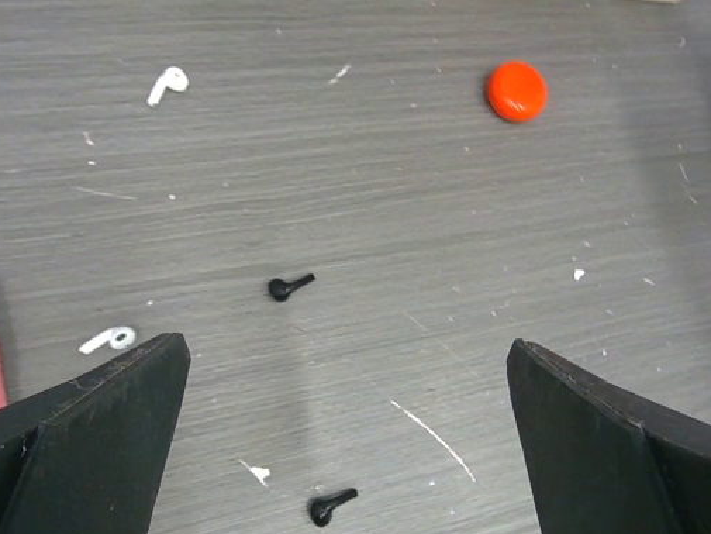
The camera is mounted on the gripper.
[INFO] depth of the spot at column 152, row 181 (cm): 36.8
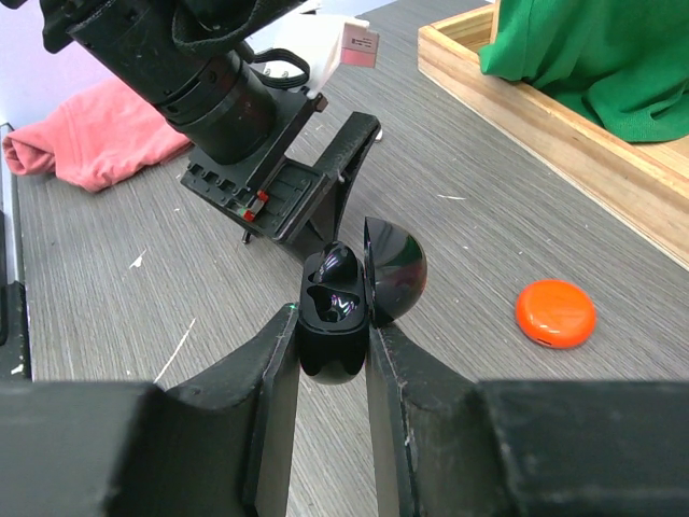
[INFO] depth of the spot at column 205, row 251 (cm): 38.1
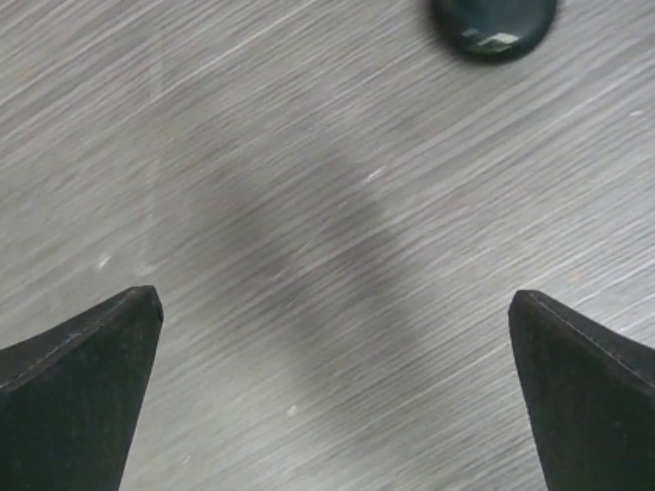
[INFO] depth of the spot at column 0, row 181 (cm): 24.9
